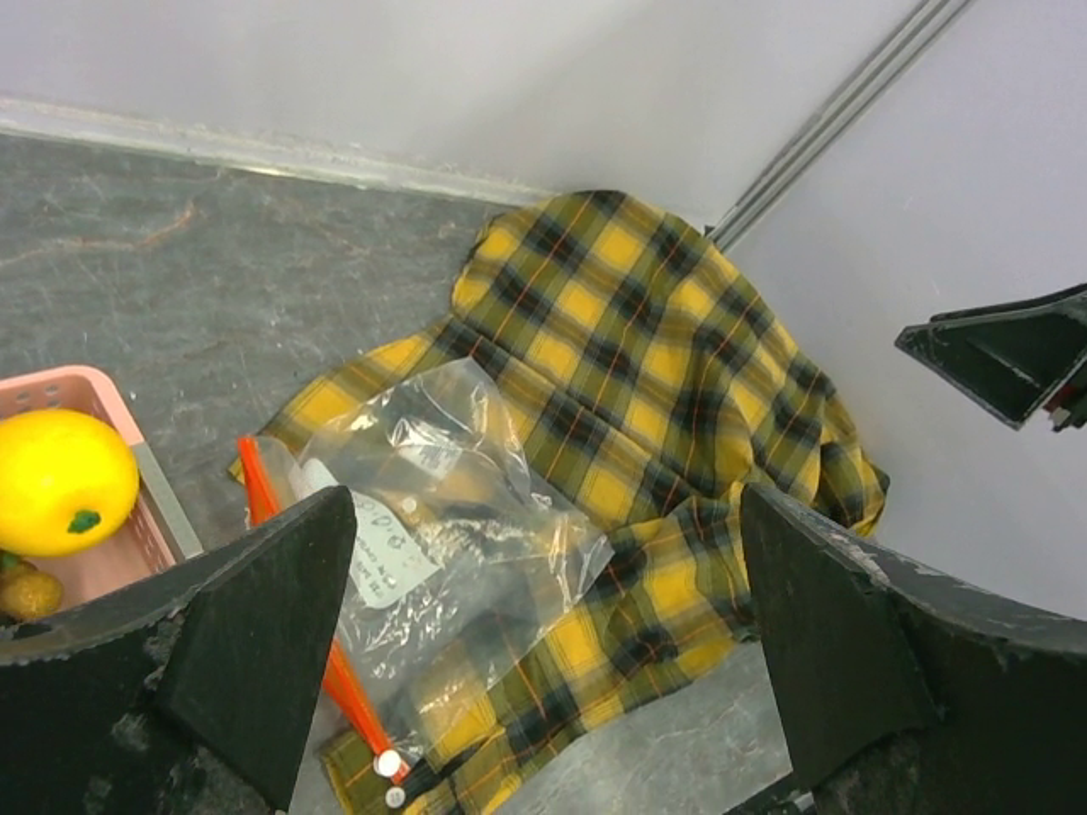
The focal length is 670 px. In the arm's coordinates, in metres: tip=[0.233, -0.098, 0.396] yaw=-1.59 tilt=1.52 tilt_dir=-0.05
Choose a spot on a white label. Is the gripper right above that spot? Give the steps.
White label: pixel (391, 564)
Spot straight below the gripper: (269, 748)
Offset right in the image ≈ 0.045 m
Offset up in the image ≈ 0.108 m
Image right, in the arm's axes = (cos(yaw), sin(yaw)) = (cos(-1.59), sin(-1.59)) = (-0.019, -1.000)
Image up, in the arm's axes = (-sin(yaw), cos(yaw)) = (1.000, -0.019)
Move = offset right * image right + offset up * image up = 0.045 * (-0.019, -1.000) + 0.108 * (1.000, -0.019) = (0.107, -0.047) m
New position = tip + move = (0.233, -0.098) + (0.107, -0.047) = (0.340, -0.145) m
Distance to move = sqrt(0.107^2 + (-0.047)^2) = 0.117 m
Lined up (within 0.02 m)? 0.117 >= 0.02, so no
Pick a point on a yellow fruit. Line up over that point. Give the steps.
Yellow fruit: pixel (70, 474)
Spot straight below the gripper: (269, 748)
Offset right in the image ≈ -0.142 m
Offset up in the image ≈ 0.104 m
Image right, in the arm's axes = (cos(yaw), sin(yaw)) = (cos(-1.59), sin(-1.59)) = (-0.019, -1.000)
Image up, in the arm's axes = (-sin(yaw), cos(yaw)) = (1.000, -0.019)
Move = offset right * image right + offset up * image up = -0.142 * (-0.019, -1.000) + 0.104 * (1.000, -0.019) = (0.107, 0.140) m
New position = tip + move = (0.233, -0.098) + (0.107, 0.140) = (0.340, 0.042) m
Distance to move = sqrt(0.107^2 + 0.140^2) = 0.176 m
Lined up before the move (within 0.02 m)? 0.176 >= 0.02, so no
